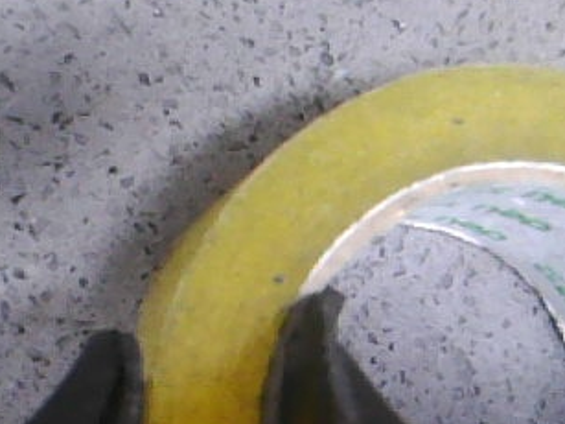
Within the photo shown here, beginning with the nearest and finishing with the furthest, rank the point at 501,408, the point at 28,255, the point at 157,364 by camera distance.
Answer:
1. the point at 157,364
2. the point at 28,255
3. the point at 501,408

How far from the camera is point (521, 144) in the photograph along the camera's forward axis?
0.449 feet

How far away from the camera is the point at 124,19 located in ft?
0.561

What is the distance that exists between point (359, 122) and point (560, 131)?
3.1 centimetres

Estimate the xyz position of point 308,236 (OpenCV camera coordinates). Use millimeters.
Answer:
(4, 3, 126)

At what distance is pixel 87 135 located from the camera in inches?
6.52

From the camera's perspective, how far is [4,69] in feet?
0.535

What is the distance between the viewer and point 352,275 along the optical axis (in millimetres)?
176

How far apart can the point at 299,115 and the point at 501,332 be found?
5.9 centimetres

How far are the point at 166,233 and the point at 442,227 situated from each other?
0.054m

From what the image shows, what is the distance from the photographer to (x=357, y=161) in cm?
13.0

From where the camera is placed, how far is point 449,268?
182 mm

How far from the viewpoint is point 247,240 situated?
124 mm

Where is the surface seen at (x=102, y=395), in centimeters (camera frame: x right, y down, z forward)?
(-2.0, 2.1, 10.2)

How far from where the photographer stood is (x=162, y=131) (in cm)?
17.0

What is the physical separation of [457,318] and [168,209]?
6.1 centimetres

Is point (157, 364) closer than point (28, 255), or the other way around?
point (157, 364)

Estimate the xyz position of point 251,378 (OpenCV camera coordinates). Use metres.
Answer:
(-0.004, 0.022, 0.122)

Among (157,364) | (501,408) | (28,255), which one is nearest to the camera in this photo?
(157,364)

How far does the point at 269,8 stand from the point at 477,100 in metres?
0.059

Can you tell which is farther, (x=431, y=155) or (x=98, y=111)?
(x=98, y=111)

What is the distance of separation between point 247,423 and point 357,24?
3.70 inches
